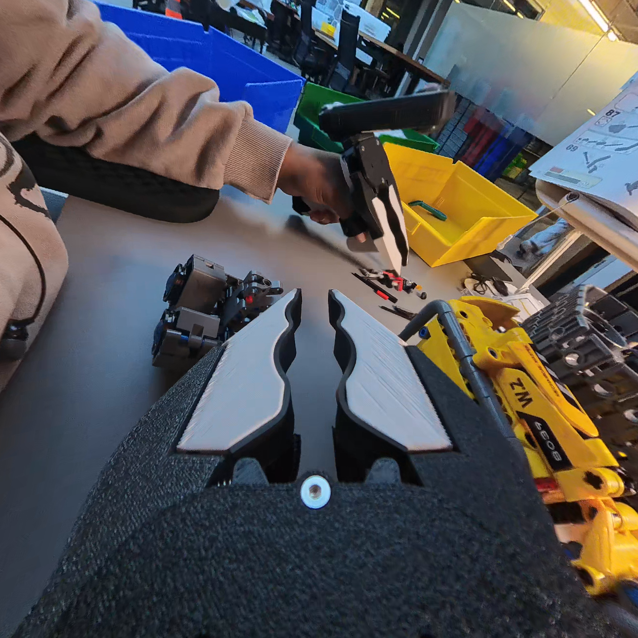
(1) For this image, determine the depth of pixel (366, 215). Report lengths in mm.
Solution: 287 millimetres.
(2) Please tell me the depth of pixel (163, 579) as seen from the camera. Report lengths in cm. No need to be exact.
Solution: 4 centimetres.
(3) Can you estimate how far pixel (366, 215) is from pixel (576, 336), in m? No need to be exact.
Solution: 0.22 metres.
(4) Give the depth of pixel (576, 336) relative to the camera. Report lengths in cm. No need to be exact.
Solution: 12 centimetres.
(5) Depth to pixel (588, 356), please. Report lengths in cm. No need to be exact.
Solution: 11 centimetres.
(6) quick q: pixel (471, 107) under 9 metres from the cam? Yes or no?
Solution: Yes.
